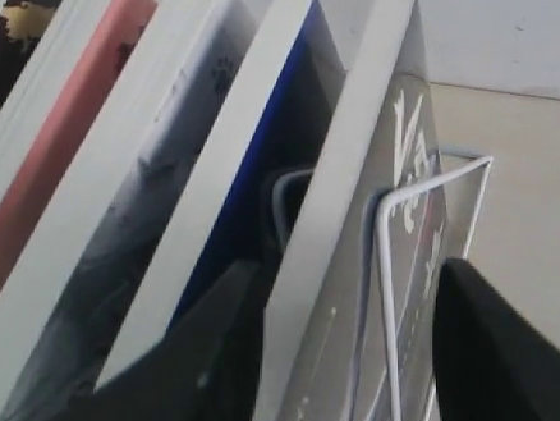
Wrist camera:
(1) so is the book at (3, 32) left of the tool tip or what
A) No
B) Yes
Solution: B
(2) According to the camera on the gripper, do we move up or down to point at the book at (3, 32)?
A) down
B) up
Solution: B
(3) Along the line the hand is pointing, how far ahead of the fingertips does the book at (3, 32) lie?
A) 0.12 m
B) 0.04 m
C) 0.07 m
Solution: A
